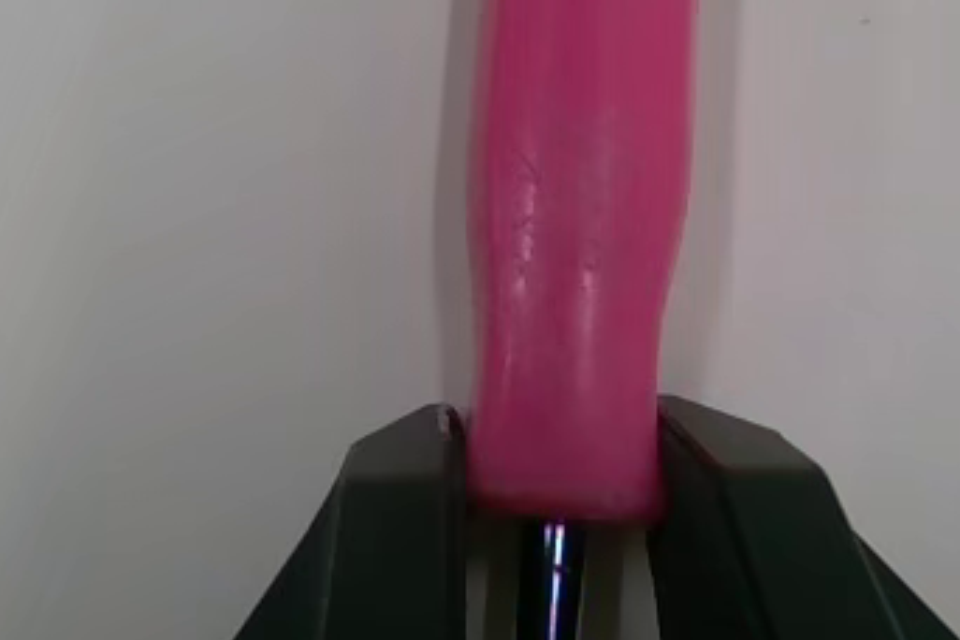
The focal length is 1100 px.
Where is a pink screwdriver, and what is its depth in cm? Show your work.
Pixel: (588, 77)
Opposite edges: (480, 323), (660, 333)
Size in pixels = √((660 − 480)² + (333 − 323)²) = 180 px
Physical size ≈ 1.5 cm
Distance = focal length × physical size ÷ size in pixels = 1100 × 1.5 ÷ 180 = 9.2 cm
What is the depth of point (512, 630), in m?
0.096
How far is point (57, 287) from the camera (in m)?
0.107
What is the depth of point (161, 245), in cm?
10.8
